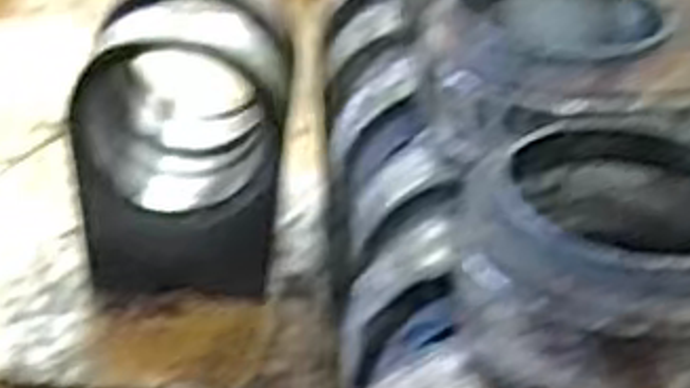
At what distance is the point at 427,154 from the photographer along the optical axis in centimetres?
120.0

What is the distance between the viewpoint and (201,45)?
143.2 centimetres

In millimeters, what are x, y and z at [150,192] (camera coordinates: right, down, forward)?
(-207, -2, 1457)

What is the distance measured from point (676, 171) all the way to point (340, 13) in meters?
0.618

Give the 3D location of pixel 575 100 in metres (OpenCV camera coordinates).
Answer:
(0.182, -0.074, 1.134)

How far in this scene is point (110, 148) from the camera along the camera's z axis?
1.475 meters

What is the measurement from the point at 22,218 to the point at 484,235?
88.0 cm

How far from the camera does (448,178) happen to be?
1177 mm

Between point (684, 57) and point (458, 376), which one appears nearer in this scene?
point (458, 376)

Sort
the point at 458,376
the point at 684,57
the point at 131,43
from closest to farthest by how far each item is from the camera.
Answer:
the point at 458,376 → the point at 684,57 → the point at 131,43

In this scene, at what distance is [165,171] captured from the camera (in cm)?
148.5

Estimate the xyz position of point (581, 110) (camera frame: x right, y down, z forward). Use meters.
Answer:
(0.187, -0.066, 1.134)

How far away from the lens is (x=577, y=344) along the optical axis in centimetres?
89.1

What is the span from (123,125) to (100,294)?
0.649ft

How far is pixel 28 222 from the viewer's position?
1.654 m

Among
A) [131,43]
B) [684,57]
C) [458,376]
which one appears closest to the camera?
[458,376]

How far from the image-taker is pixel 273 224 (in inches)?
69.49

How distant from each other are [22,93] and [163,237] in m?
0.548

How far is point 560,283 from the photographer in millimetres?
885

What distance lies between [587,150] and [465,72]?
16.7cm

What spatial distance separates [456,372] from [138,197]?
0.581 m

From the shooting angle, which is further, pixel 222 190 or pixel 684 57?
pixel 222 190

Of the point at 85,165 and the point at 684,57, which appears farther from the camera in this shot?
the point at 85,165
